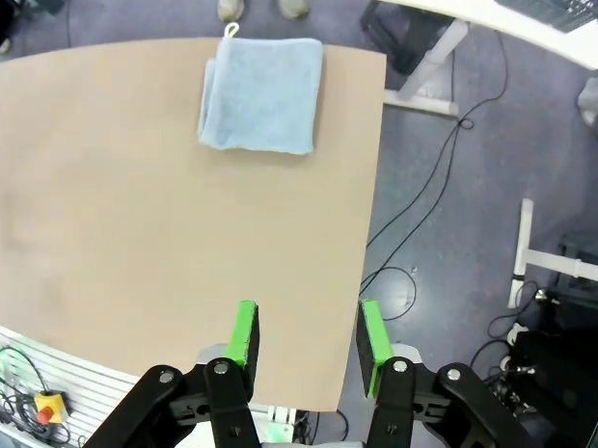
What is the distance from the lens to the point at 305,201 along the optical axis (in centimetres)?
52.0

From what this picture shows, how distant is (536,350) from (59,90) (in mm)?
1688

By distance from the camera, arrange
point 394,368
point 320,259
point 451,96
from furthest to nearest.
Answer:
point 451,96 → point 320,259 → point 394,368

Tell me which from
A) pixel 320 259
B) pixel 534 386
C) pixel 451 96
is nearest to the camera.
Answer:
pixel 320 259

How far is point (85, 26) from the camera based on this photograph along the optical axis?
4.627 ft

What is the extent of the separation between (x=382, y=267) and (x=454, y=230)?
1.144 ft

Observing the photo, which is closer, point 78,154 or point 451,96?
point 78,154

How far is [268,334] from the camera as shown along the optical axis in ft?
1.74

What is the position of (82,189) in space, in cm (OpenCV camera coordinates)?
(-37.9, -6.2, 53.1)

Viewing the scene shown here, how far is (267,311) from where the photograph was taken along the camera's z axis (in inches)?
20.80

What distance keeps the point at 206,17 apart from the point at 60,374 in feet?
4.98

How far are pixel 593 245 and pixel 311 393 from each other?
139.6 cm

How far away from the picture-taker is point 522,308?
1.38 meters

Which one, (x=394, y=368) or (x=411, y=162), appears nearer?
(x=394, y=368)

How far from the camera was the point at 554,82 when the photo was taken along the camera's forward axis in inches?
51.82

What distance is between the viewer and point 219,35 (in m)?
1.39

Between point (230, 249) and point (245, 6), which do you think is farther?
point (245, 6)

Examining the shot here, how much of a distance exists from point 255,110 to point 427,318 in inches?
48.54

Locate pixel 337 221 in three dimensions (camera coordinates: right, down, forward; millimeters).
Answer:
(57, -4, 520)

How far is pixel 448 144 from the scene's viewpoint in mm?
1358

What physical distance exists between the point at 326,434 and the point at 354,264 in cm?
129.5

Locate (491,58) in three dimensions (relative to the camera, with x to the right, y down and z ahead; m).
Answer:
(0.893, -0.773, 1.327)

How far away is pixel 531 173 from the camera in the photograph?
134.6 cm
